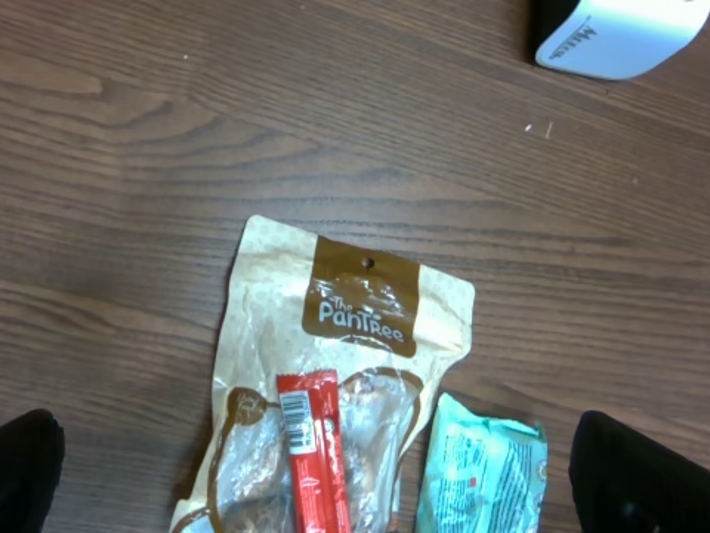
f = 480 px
In the gripper's frame, the white scanner sits relative to its pointing line, up or down, at 7.5 cm up.
The red bar is located 17.8 cm from the end effector's fingertips.
The gap between the jaw tips and the brown snack pouch is about 17.5 cm.
